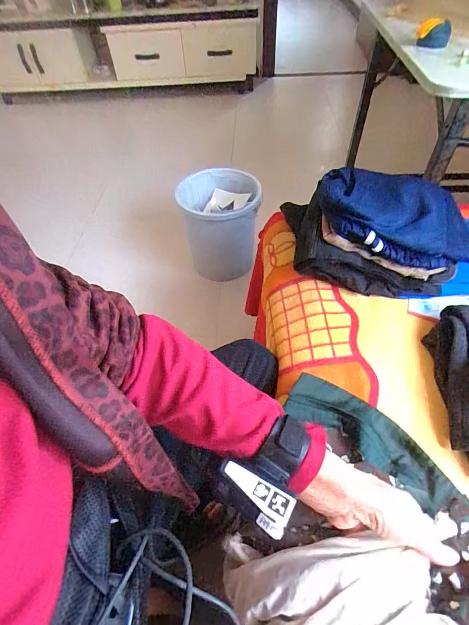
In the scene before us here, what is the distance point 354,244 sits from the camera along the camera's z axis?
55.9cm

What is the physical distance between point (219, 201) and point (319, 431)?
38.72 inches

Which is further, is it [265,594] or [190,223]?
[190,223]

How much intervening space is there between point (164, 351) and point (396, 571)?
0.30 m

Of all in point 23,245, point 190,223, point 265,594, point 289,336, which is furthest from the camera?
point 190,223

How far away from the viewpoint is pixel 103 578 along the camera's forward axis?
0.29 meters

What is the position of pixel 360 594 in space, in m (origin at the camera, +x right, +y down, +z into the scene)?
(0.114, 0.257, 0.309)

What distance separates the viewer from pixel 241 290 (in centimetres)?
123.5

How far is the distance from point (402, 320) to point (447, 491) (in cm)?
25.5

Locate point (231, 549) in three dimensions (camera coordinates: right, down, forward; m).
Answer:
(-0.003, 0.279, 0.398)

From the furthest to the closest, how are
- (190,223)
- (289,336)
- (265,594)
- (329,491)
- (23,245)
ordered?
1. (190,223)
2. (289,336)
3. (265,594)
4. (329,491)
5. (23,245)

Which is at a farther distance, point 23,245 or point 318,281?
point 318,281

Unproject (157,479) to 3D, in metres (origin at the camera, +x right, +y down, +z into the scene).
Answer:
(-0.071, 0.153, 0.311)

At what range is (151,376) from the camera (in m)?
0.31

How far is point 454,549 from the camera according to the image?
31.8 cm

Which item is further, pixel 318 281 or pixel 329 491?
pixel 318 281

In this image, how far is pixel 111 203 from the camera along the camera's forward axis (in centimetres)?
139.9

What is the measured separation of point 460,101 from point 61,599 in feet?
2.90

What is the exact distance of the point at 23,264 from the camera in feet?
0.72

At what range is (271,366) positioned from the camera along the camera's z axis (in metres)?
0.56

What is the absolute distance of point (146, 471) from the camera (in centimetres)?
29.6

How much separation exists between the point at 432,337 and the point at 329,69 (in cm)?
254.7

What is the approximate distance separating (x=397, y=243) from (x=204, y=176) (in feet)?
2.48
